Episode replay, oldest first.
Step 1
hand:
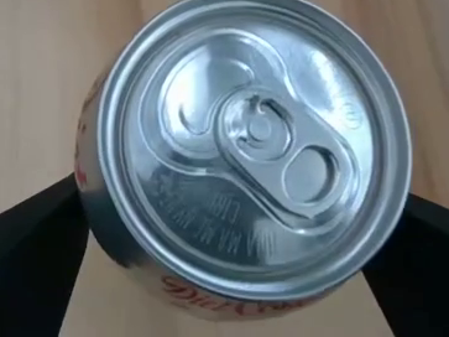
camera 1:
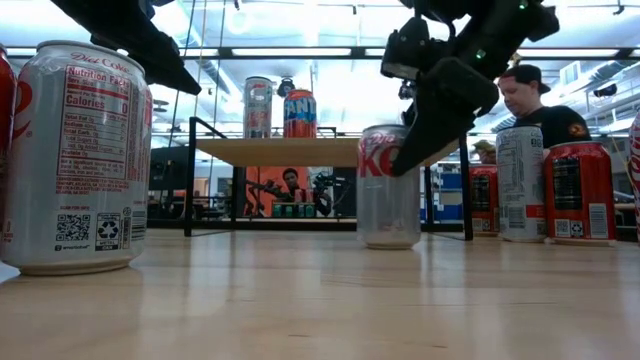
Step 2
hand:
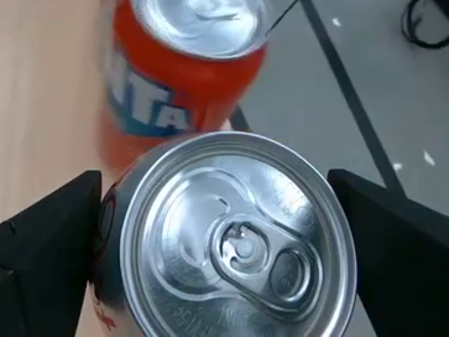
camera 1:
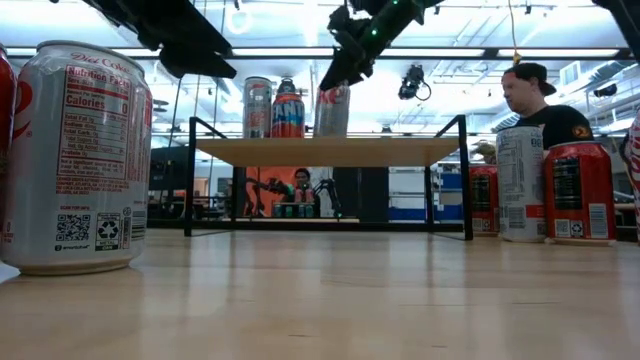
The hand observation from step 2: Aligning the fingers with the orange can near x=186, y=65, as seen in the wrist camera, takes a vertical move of 2.1 centimetres up.
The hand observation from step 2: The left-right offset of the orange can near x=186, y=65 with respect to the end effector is 1.0 centimetres to the left.
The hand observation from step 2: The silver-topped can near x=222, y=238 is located 2.5 centimetres from the end effector's fingertips.
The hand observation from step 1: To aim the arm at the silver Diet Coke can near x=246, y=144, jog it 0.1 centimetres to the right and 2.6 centimetres up.
